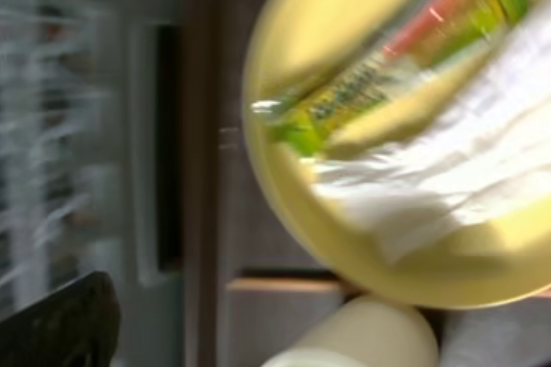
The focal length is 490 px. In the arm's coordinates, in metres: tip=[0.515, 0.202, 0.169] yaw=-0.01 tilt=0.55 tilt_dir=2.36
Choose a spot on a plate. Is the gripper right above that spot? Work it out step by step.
Plate: at (457, 240)
Where the gripper would land: (461, 195)
Error right in the picture ≈ -0.003 m
Error up in the picture ≈ -0.025 m
Picture right, in the arm's axes = (cos(yaw), sin(yaw)) = (cos(-0.01), sin(-0.01)) = (1.000, -0.010)
Picture up, in the arm's axes = (-sin(yaw), cos(yaw)) = (0.010, 1.000)
Move = error right × picture right + error up × picture up = -0.003 × (1.000, -0.010) + (-0.025) × (0.010, 1.000) = (-0.003, -0.025) m
New position = tip + move = (0.515, 0.202) + (-0.003, -0.025) = (0.512, 0.177) m
Distance to move = √((-0.003)² + (-0.025)²) = 0.025 m
Lined up (within 0.02 m)? 0.025 ≥ 0.02, so no
